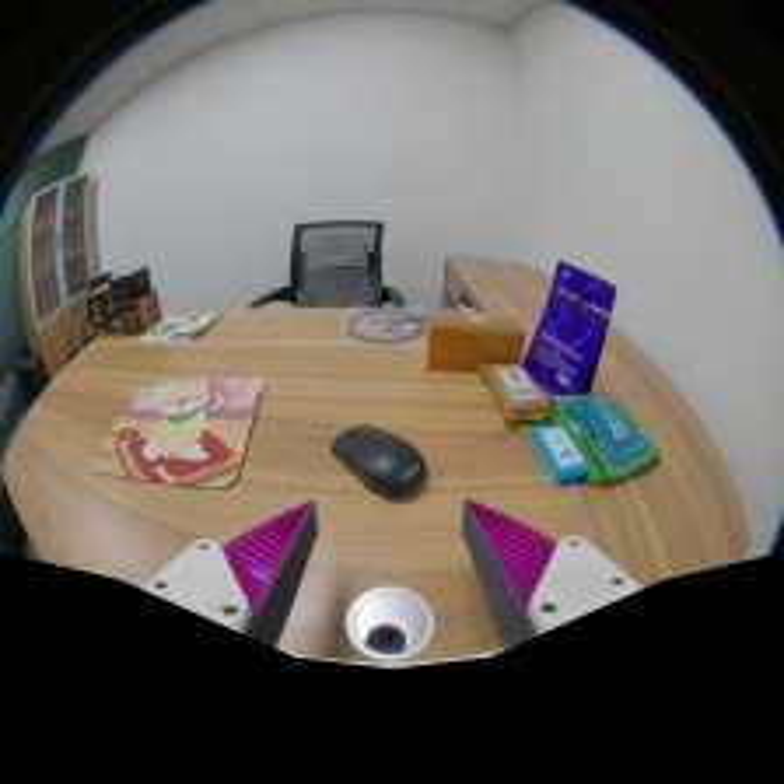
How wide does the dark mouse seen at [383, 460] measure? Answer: Approx. 0.056 m
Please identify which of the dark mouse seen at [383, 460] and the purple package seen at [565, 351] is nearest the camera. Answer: The dark mouse
